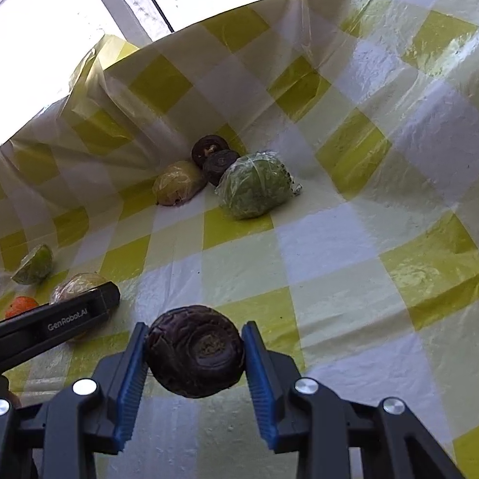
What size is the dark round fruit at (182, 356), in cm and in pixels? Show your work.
Physical size ≈ 3.7 cm
Endpoints: (150, 370), (238, 332)
Size in pixels = √((238 − 150)² + (370 − 332)²) = 96 px
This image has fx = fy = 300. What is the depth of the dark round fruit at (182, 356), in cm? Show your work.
Distance from the camera = focal length × physical size / size in pixels = 300 × 3.7 / 96 = 11.6 cm
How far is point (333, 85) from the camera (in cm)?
22.1
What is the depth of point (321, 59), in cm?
23.3
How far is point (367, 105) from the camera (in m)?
0.179
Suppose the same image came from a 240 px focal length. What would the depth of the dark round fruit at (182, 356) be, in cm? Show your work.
Distance from the camera = focal length × physical size / size in pixels = 240 × 3.7 / 96 = 9.2 cm
